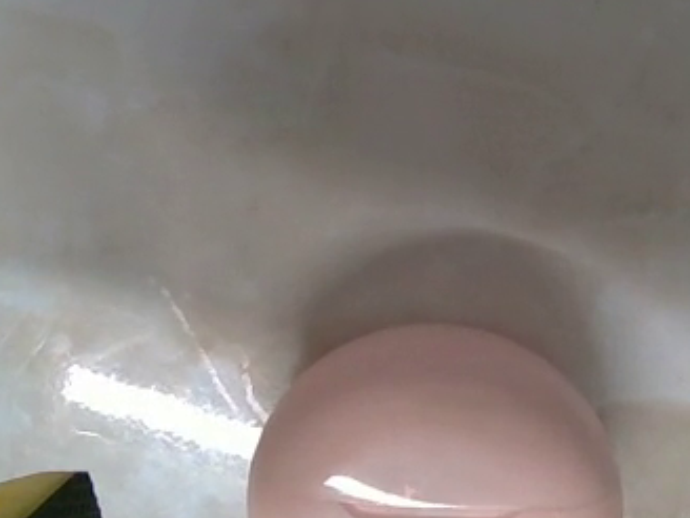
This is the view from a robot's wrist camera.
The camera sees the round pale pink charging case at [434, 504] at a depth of 100 mm.
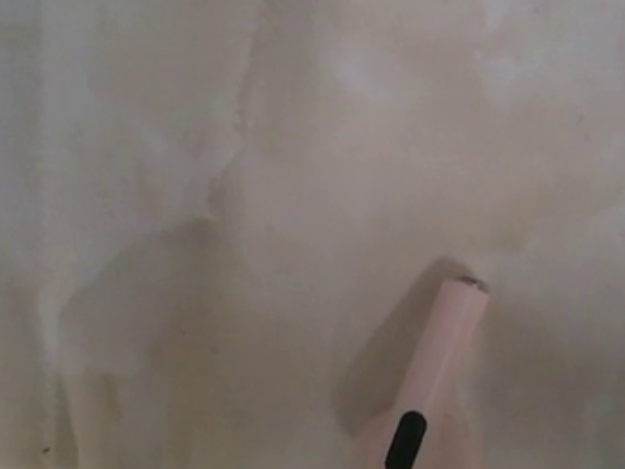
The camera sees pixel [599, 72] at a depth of 78 mm.
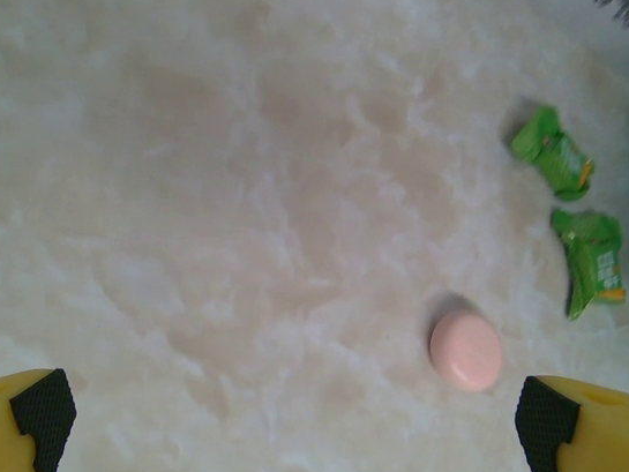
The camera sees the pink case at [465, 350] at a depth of 288 mm.
